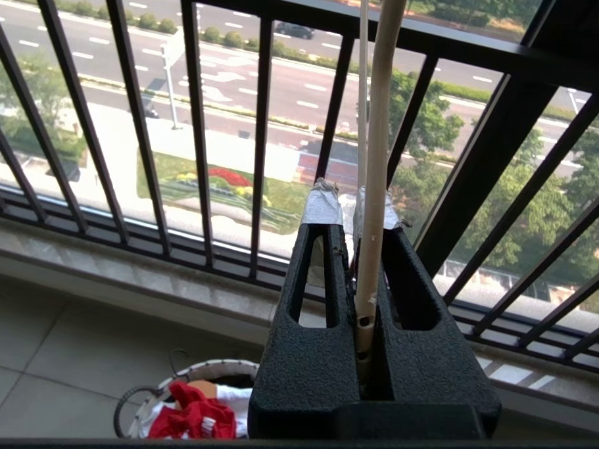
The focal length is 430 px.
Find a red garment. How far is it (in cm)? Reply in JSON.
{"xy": [205, 420], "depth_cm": 85.2}
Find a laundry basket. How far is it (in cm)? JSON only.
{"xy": [231, 372], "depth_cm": 104.5}
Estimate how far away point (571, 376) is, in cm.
114.3
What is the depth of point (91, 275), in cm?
118.4
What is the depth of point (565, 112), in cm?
64.3
